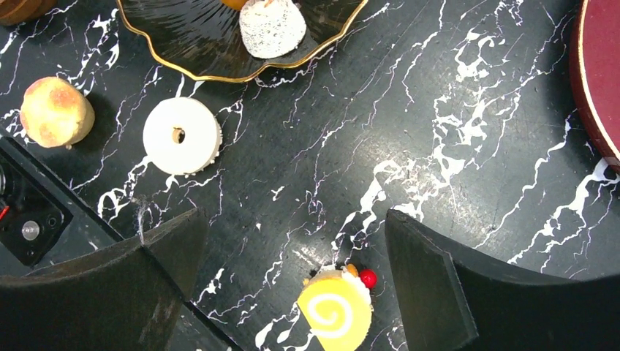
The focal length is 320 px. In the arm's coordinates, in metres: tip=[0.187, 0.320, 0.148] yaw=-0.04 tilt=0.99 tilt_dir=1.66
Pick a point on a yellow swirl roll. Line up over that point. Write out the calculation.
Yellow swirl roll: at (338, 311)
Where the gripper would land: (329, 213)
Gap right in the picture ≈ 0.009 m
Gap up in the picture ≈ -0.073 m
Picture right, in the arm's axes = (cos(yaw), sin(yaw)) = (cos(-0.04), sin(-0.04)) = (0.999, -0.040)
Picture up, in the arm's axes = (-sin(yaw), cos(yaw)) = (0.040, 0.999)
Move = gap right × picture right + gap up × picture up = 0.009 × (0.999, -0.040) + (-0.073) × (0.040, 0.999) = (0.006, -0.073) m
New position = tip + move = (0.187, 0.320) + (0.006, -0.073) = (0.193, 0.247) m
Length of the move = √(0.006² + (-0.073)²) = 0.073 m
Lined up before moving (within 0.02 m)? 0.073 ≥ 0.02, so no
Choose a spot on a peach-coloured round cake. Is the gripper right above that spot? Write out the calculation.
Peach-coloured round cake: at (56, 112)
Where the gripper would land: (329, 213)
Gap right in the picture ≈ -0.248 m
Gap up in the picture ≈ 0.096 m
Picture right, in the arm's axes = (cos(yaw), sin(yaw)) = (cos(-0.04), sin(-0.04)) = (0.999, -0.040)
Picture up, in the arm's axes = (-sin(yaw), cos(yaw)) = (0.040, 0.999)
Move = gap right × picture right + gap up × picture up = -0.248 × (0.999, -0.040) + 0.096 × (0.040, 0.999) = (-0.244, 0.106) m
New position = tip + move = (0.187, 0.320) + (-0.244, 0.106) = (-0.057, 0.426) m
Length of the move = √((-0.244)² + 0.106²) = 0.266 m
Lined up (within 0.02 m)? 0.266 ≥ 0.02, so no
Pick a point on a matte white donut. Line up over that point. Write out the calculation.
Matte white donut: at (181, 136)
Where the gripper would land: (329, 213)
Gap right in the picture ≈ -0.135 m
Gap up in the picture ≈ 0.073 m
Picture right, in the arm's axes = (cos(yaw), sin(yaw)) = (cos(-0.04), sin(-0.04)) = (0.999, -0.040)
Picture up, in the arm's axes = (-sin(yaw), cos(yaw)) = (0.040, 0.999)
Move = gap right × picture right + gap up × picture up = -0.135 × (0.999, -0.040) + 0.073 × (0.040, 0.999) = (-0.132, 0.078) m
New position = tip + move = (0.187, 0.320) + (-0.132, 0.078) = (0.055, 0.398) m
Length of the move = √((-0.132)² + 0.078²) = 0.153 m
Lined up before moving (within 0.02 m)? 0.153 ≥ 0.02, so no
